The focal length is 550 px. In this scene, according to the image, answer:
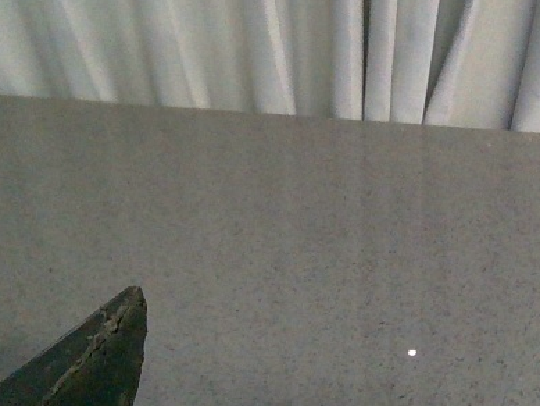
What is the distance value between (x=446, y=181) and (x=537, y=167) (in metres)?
0.102

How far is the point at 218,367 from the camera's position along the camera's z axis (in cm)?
38.5

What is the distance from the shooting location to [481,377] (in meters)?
0.353

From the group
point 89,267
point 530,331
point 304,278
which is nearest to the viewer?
point 530,331

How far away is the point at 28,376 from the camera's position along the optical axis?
0.258 feet

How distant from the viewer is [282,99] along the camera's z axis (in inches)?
27.72

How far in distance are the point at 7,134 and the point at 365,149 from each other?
445 mm

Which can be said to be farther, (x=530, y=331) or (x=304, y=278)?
(x=304, y=278)

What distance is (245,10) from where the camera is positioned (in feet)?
2.139

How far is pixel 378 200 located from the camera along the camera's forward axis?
20.96 inches

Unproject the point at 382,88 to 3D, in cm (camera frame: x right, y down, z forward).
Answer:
(13.4, -13.6, 64.4)

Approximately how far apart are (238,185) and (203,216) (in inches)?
2.31

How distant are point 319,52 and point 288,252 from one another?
0.963ft

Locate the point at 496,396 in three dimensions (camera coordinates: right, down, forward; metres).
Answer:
(0.143, 0.123, 0.341)

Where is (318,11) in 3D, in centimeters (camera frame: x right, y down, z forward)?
(5.7, -22.3, 63.4)

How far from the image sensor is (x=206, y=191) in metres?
0.575

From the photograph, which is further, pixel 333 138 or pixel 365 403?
pixel 333 138

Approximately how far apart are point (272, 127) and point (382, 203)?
0.695 ft

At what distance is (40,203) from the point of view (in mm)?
580

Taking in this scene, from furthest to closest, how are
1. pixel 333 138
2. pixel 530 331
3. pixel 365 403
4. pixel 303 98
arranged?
pixel 303 98
pixel 333 138
pixel 530 331
pixel 365 403

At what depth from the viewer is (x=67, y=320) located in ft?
1.445

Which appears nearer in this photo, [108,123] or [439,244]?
[439,244]

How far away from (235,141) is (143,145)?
0.108 m
